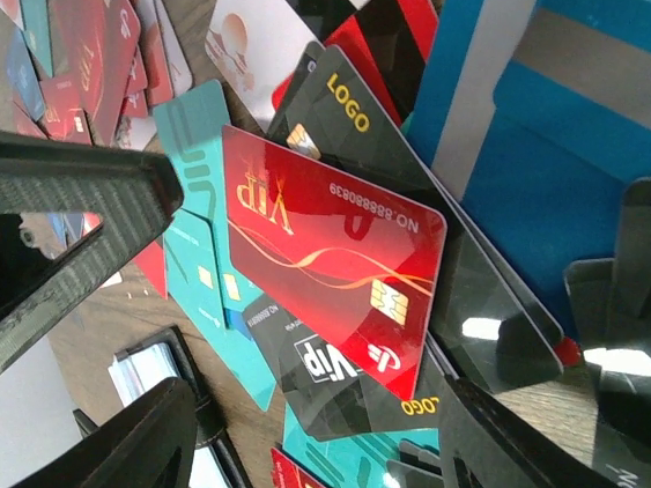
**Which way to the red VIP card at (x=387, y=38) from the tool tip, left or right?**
Right.

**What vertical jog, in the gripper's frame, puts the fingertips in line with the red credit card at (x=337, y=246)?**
2.0 centimeters up.

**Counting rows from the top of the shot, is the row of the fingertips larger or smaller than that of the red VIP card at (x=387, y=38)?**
Larger.

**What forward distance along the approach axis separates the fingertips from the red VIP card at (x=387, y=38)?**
3.4 centimeters.

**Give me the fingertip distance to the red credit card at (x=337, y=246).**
4.1 centimeters.

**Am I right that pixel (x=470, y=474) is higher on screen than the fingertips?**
No.

